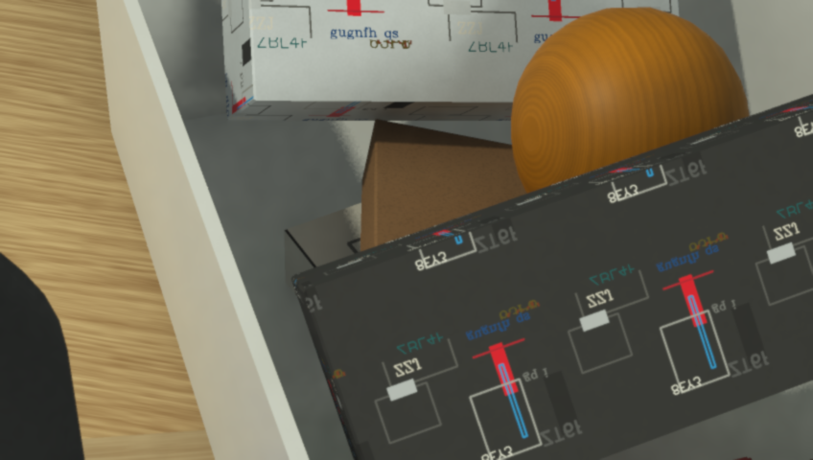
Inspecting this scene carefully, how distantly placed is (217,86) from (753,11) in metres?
0.233

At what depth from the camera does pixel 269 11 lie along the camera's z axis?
55.7 cm

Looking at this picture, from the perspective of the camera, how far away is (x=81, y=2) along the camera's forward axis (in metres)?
0.765

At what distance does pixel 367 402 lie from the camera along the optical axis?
405 millimetres

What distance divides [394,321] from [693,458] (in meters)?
0.193

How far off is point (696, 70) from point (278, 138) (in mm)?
241

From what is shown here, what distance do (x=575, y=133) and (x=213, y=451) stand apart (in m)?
0.174

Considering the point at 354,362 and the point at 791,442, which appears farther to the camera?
the point at 791,442

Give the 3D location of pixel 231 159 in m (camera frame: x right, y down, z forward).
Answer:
(-0.076, -0.031, 0.672)

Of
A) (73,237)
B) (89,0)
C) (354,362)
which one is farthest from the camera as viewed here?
(89,0)

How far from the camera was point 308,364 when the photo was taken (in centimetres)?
58.3

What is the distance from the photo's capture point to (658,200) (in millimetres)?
413

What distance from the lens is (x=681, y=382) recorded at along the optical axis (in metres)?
0.415

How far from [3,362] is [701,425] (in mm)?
366

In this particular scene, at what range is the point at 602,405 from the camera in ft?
1.354

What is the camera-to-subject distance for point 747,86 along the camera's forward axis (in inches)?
25.82

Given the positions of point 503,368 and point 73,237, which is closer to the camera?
point 503,368

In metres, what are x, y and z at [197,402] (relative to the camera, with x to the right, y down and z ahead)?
(-0.076, 0.063, 0.568)

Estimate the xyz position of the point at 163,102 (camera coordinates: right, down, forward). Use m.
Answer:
(-0.080, -0.042, 0.509)

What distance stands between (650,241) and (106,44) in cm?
30.2

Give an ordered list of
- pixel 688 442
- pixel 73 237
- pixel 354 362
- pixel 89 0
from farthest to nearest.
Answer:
pixel 89 0, pixel 73 237, pixel 688 442, pixel 354 362

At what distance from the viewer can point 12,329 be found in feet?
0.832

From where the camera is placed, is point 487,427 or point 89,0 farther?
point 89,0
